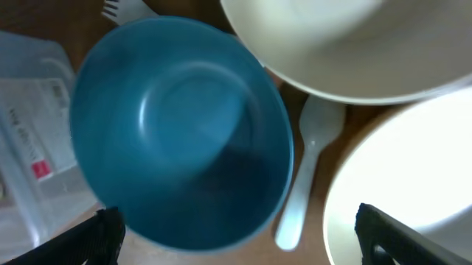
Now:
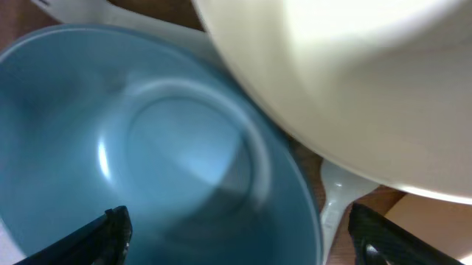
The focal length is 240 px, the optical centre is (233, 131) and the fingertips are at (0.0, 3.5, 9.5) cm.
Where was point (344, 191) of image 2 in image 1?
[320, 135]
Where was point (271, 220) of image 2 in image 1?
[264, 171]
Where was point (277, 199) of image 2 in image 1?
[269, 153]
